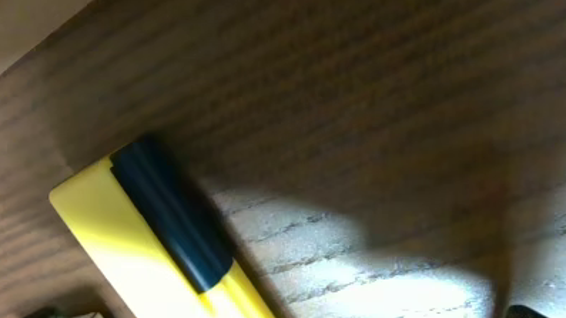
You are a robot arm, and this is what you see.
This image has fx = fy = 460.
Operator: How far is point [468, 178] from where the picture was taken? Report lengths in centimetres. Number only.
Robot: 8.8
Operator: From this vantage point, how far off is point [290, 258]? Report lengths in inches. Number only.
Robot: 4.0
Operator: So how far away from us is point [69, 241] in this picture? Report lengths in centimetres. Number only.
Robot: 11.2
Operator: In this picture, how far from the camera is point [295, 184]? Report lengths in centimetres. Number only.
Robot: 9.5
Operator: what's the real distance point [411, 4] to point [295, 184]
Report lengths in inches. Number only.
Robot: 1.6
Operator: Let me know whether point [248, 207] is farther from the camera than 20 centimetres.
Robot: No.
